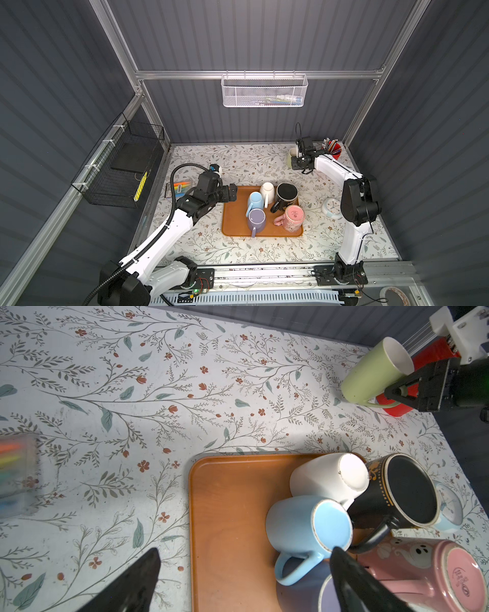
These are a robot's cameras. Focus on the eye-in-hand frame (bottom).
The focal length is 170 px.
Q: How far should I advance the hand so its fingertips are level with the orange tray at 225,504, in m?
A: 0.155 m along the approach axis.
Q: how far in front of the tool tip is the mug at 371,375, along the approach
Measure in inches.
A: Roughly 12.0 in ahead of the tips.
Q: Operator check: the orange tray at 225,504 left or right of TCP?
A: Pretty sure it's left.
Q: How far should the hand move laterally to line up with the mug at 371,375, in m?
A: 0.252 m to the right, more or less.
